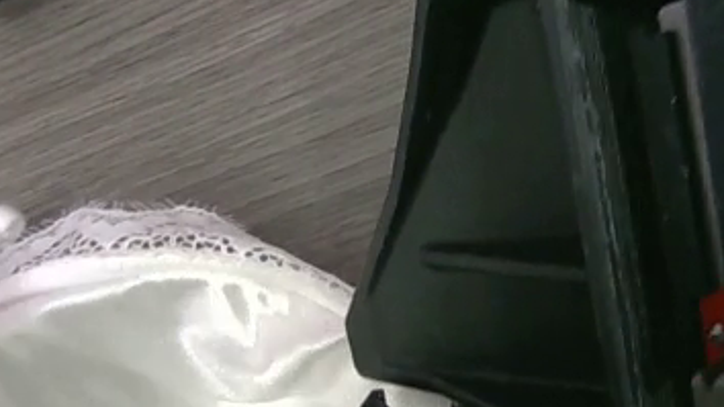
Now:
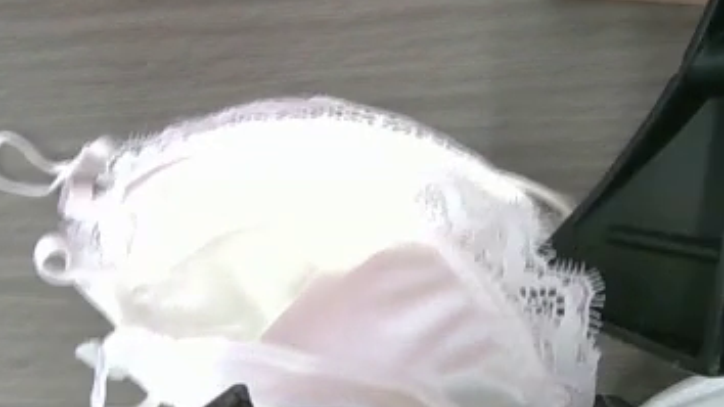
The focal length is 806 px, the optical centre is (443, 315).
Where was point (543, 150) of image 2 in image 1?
hidden
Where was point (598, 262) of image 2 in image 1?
moved
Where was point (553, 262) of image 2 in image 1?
moved
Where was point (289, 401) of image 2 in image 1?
out of view
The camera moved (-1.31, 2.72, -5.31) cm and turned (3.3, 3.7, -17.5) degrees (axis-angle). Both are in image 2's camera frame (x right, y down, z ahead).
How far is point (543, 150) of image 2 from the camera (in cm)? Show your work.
Same point in image 1: hidden, so can't triangulate
Depth by eye ≈ 27.4 cm
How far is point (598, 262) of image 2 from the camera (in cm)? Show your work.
Same point in image 1: it moved, so can't triangulate
Depth by eye ≈ 18.9 cm
